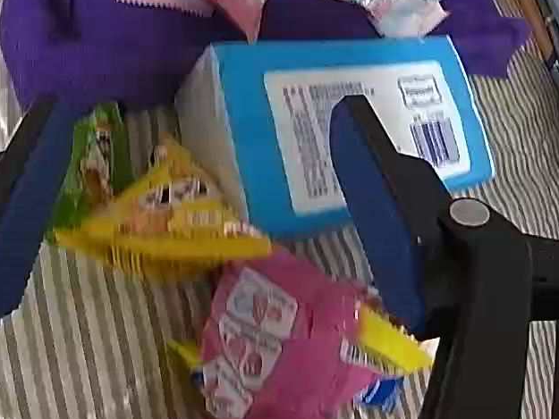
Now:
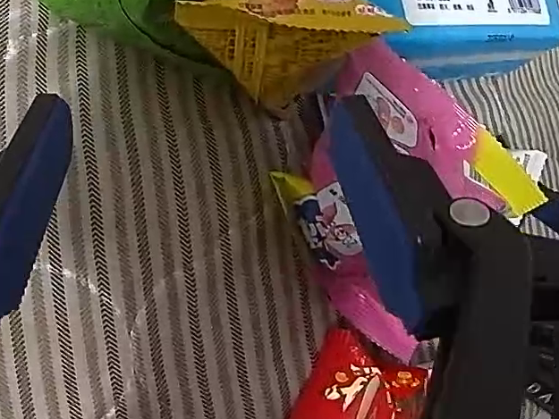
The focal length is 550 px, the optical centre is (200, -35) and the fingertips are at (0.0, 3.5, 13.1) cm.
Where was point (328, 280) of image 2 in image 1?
out of view
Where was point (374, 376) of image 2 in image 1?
out of view
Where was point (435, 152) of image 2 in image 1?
[310, 338]
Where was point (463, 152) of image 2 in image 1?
[344, 330]
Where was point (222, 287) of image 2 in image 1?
out of view
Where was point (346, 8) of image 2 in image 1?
[214, 229]
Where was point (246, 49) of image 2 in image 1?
[123, 264]
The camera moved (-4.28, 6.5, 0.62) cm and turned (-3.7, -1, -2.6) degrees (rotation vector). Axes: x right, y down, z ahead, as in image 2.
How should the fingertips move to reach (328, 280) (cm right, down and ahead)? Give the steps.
Match in image 1: out of view, so can't triangulate
Estimated depth ≈ 17.9 cm
Right of the camera ≈ 4.8 cm
Down from the camera ≈ 11.9 cm
Offset = (right, down, depth) - fingertips = (4.8, 11.9, 17.9) - (0.0, 3.5, 13.1) = (4.8, 8.4, 4.8) cm
Between the fingers? no
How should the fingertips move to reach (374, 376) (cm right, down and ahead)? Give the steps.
Match in image 1: out of view, so can't triangulate
Estimated depth ≈ 15.7 cm
Right of the camera ≈ 6.6 cm
Down from the camera ≈ 15.6 cm
Offset = (right, down, depth) - fingertips = (6.6, 15.6, 15.7) - (0.0, 3.5, 13.1) = (6.6, 12.1, 2.6) cm
Between the fingers? no
